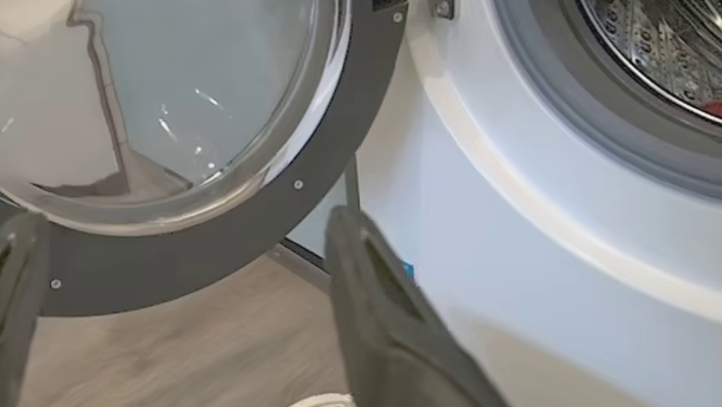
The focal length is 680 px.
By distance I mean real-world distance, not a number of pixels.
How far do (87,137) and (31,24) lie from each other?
88mm

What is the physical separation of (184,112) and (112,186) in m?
0.073

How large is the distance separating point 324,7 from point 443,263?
308mm

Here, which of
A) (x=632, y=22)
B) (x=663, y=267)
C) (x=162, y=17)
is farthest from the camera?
(x=632, y=22)

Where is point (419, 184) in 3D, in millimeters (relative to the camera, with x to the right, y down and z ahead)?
(51, -19, 665)

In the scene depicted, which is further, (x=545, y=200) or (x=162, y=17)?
(x=545, y=200)

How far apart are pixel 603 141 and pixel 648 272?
0.326ft

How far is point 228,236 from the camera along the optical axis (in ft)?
1.745

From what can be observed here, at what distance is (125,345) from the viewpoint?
33.28 inches

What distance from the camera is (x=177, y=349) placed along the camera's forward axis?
842 millimetres

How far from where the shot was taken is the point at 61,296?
0.470m

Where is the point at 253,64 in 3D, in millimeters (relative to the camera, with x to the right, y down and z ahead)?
(-75, -100, 480)

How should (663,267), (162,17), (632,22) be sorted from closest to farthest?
(162,17)
(663,267)
(632,22)

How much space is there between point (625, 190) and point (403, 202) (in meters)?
0.209

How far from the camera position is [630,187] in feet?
1.774

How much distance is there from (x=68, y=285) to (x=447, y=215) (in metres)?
0.346

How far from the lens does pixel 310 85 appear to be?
1.666 feet

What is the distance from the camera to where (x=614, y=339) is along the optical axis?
59.7 centimetres

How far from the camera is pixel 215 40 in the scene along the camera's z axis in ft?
1.492

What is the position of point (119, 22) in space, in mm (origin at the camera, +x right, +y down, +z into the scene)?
(-152, -115, 407)

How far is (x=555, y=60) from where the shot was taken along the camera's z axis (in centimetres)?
52.7
